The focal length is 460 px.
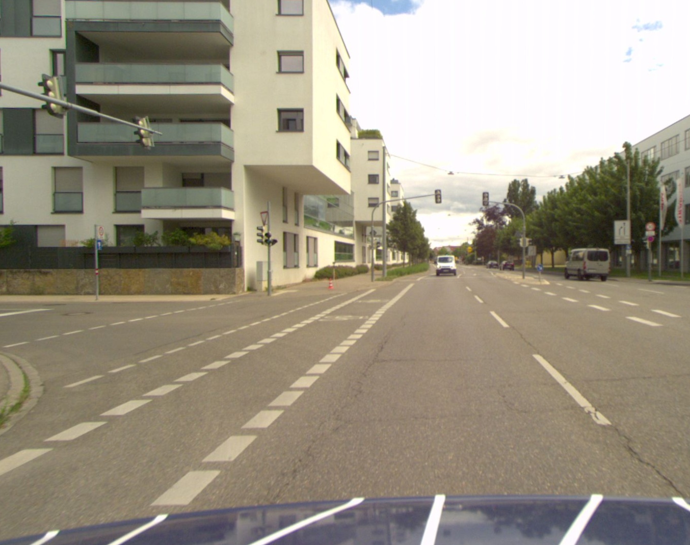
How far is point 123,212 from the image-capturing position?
84.1 feet

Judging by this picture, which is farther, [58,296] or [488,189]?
[488,189]

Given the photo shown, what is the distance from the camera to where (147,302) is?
2190 centimetres

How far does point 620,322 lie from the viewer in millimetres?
9109

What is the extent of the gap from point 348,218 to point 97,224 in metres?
34.7

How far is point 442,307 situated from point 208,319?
6.93 m

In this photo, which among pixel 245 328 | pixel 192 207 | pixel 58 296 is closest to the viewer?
pixel 245 328

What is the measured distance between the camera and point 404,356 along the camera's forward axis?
7.98 meters

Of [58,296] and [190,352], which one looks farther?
[58,296]

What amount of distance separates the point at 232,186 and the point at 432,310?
15.5 meters

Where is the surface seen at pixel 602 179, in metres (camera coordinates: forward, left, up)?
(43.13, -26.53, 9.52)

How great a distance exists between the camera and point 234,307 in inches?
724

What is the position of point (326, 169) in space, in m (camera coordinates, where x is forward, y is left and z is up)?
(26.17, 0.71, 5.67)

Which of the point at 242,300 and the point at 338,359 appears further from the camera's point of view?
the point at 242,300

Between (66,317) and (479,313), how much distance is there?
42.1ft

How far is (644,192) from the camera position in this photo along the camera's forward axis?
3545 centimetres

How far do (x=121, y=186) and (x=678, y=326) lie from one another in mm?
25100

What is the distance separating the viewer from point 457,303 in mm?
14782

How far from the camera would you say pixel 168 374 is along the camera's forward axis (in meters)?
7.99

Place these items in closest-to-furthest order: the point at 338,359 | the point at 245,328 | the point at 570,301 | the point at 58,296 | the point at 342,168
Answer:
the point at 338,359, the point at 245,328, the point at 570,301, the point at 58,296, the point at 342,168

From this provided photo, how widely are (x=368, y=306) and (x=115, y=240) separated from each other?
1514 centimetres

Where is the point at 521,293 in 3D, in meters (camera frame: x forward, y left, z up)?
(17.12, -6.97, -0.82)

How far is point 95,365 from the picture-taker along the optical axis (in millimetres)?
8984
